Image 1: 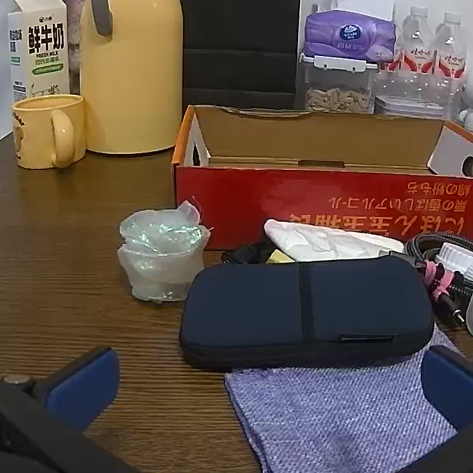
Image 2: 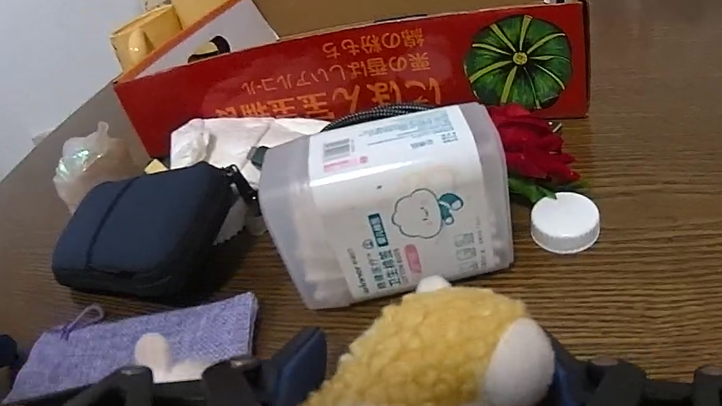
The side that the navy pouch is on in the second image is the left.
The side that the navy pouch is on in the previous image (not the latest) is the right.
